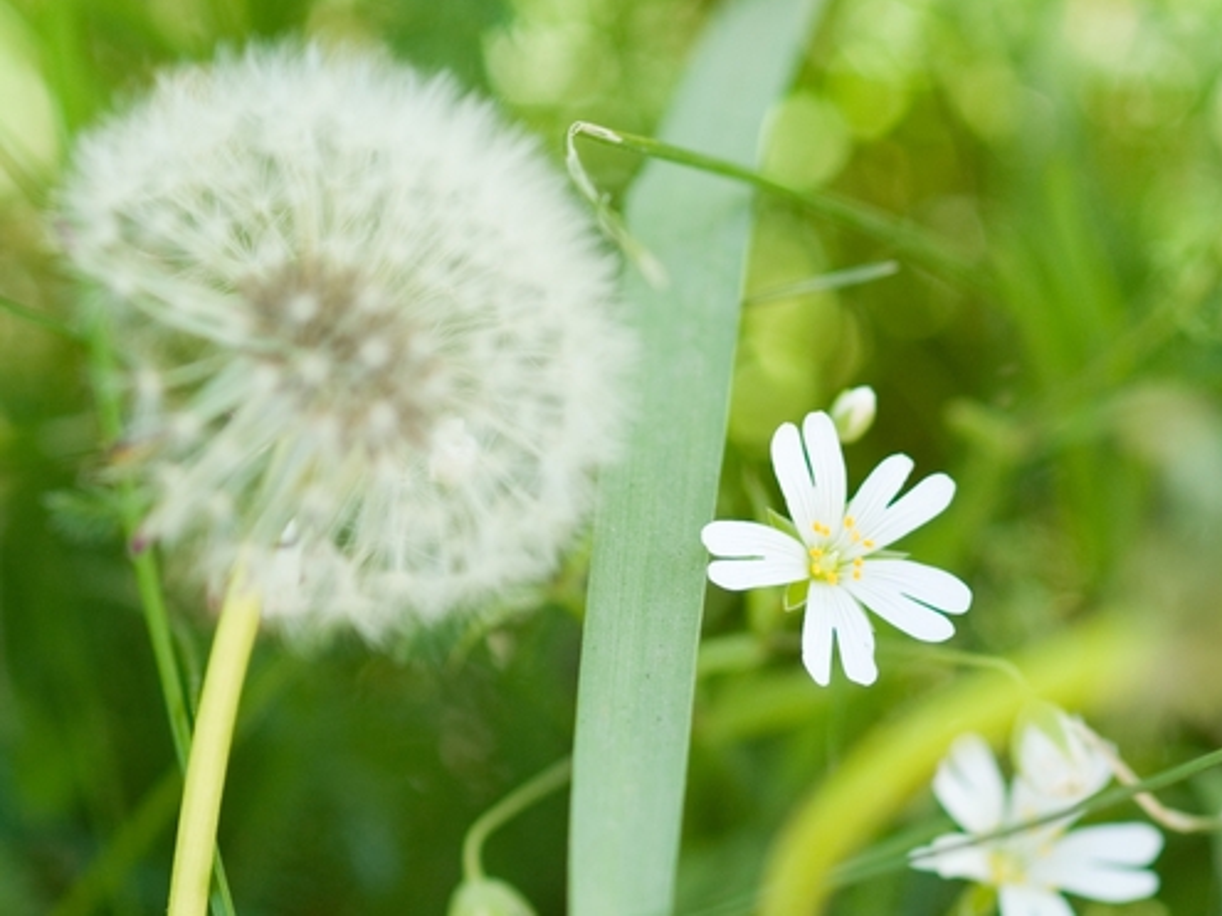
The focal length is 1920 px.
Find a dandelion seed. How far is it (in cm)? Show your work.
Position in the image: (346, 334)
Endpoints: (178, 72), (514, 596)
Span in the image = √((514 - 178)² + (596 - 72)²) = 622 px
Physical span ≈ 4.5 cm
Distance from the camera = focal length × physical span / span in the image = 1920 × 4.5 / 622 = 13.9 cm
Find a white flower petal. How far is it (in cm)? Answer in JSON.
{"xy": [1102, 862], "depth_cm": 16.1}
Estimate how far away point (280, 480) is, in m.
0.134
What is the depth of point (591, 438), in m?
0.140
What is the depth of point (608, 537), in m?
0.139
